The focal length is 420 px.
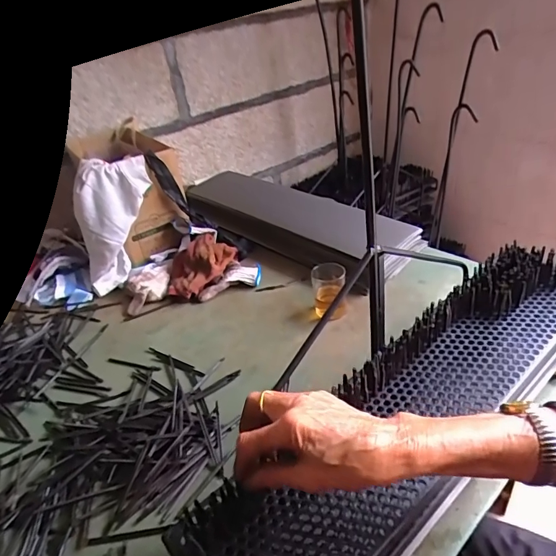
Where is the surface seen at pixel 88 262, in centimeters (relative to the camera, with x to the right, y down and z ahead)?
(-42.7, -3.4, 95.3)

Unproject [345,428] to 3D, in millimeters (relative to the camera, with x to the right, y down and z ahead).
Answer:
(50, 113, 317)

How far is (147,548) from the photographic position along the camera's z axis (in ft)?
1.492

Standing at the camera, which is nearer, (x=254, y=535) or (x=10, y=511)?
(x=254, y=535)

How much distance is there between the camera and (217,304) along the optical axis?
80.4 centimetres

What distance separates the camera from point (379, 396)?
0.462m

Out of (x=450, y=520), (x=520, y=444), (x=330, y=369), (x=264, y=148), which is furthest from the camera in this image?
(x=264, y=148)

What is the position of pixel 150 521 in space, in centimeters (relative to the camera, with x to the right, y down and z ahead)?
(-14.3, 27.4, 47.4)

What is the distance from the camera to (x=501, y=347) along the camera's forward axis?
48.7 cm

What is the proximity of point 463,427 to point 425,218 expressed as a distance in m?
1.268

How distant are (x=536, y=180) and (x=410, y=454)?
5.202 ft

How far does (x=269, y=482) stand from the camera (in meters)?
0.338

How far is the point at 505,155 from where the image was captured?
4.380 ft

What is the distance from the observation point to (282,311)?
76.8 centimetres

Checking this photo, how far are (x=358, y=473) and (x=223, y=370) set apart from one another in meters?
0.386

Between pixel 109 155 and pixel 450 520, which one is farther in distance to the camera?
pixel 109 155

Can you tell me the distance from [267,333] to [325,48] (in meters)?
1.676

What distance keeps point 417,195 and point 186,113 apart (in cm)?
79.3

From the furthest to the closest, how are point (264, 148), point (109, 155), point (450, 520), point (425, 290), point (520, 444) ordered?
point (264, 148) > point (109, 155) > point (425, 290) > point (450, 520) > point (520, 444)

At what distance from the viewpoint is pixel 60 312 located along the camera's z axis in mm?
856

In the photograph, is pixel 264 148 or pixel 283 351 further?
pixel 264 148

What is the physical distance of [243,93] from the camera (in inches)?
55.46

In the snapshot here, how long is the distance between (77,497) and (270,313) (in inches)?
15.82
